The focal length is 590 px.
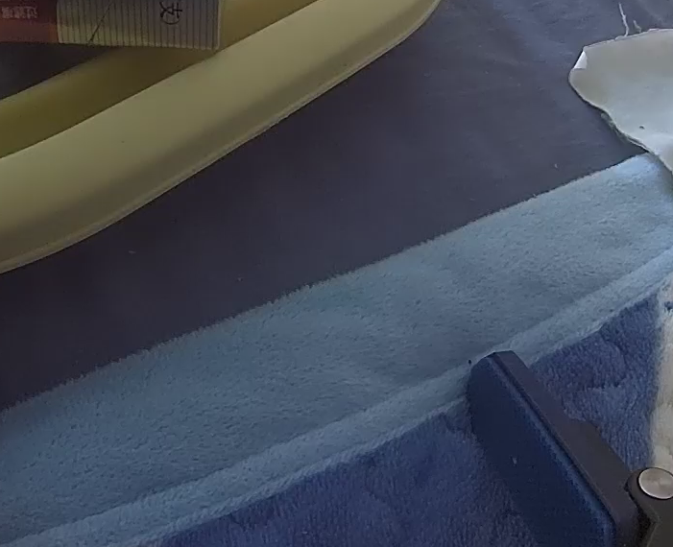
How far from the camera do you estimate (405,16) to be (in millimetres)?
115

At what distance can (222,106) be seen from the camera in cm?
9.3

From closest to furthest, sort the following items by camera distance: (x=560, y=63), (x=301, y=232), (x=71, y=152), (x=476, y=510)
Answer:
(x=71, y=152), (x=476, y=510), (x=301, y=232), (x=560, y=63)

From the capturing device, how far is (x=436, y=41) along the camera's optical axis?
16.1 cm

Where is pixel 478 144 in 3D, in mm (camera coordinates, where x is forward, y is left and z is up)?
(144, -37, 31)

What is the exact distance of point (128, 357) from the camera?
4.03 inches

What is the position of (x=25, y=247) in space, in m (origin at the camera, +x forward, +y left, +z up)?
(0.079, 0.046, 0.003)

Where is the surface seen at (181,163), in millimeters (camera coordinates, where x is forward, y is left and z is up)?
(92, 25, 18)

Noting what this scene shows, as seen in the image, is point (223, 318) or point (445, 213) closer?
point (223, 318)

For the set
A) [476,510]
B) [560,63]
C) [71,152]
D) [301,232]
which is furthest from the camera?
[560,63]

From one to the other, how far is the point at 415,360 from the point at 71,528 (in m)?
0.069

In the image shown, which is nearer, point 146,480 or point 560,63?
point 146,480

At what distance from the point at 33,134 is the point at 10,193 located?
18 mm

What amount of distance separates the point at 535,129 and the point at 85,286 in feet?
0.393

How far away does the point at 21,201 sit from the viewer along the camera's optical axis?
7.6 centimetres

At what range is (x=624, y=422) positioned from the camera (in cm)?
11.5

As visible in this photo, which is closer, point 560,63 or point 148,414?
point 148,414

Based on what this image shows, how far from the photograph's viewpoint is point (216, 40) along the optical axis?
88 millimetres

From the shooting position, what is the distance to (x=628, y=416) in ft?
0.379

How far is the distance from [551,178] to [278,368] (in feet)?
0.281

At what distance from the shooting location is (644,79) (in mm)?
169
